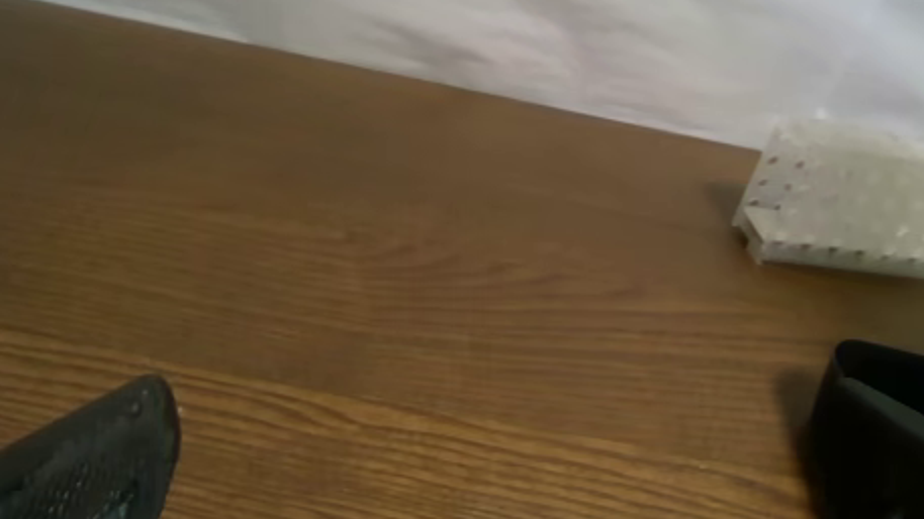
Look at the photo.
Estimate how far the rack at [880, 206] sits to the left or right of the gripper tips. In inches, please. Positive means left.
-9.8
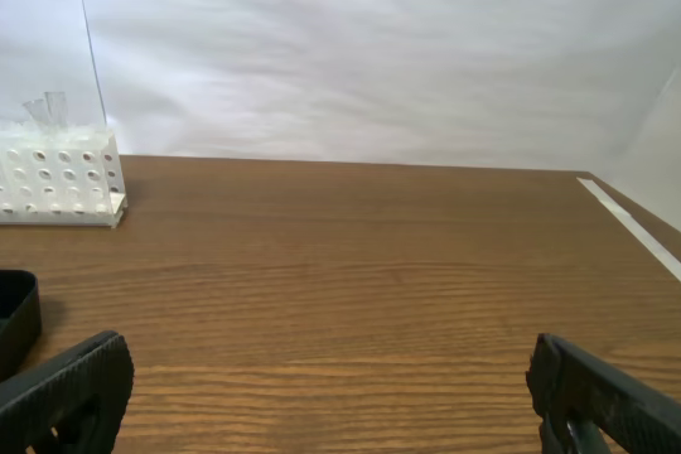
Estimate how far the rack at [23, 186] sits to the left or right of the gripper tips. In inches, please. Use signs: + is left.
12.1
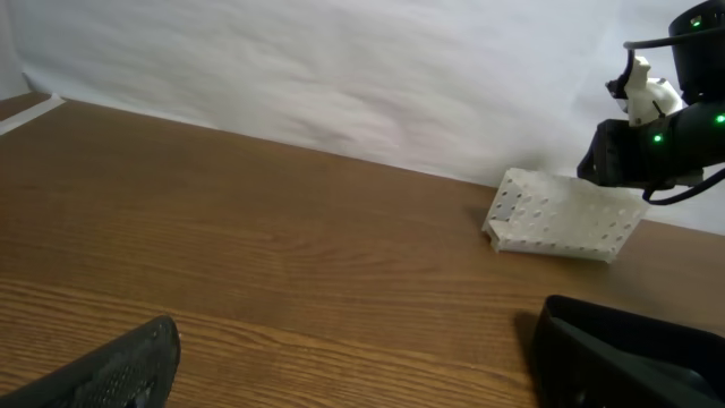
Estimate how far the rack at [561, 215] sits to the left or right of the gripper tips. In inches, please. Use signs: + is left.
-9.2
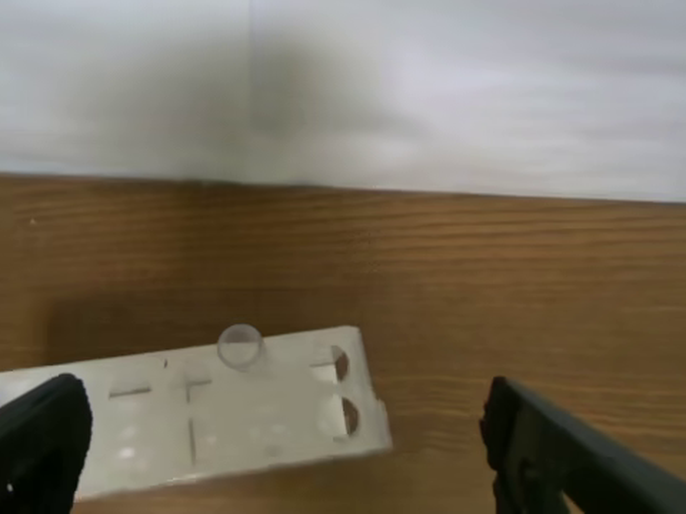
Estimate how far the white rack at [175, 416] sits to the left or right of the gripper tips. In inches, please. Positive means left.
1.8
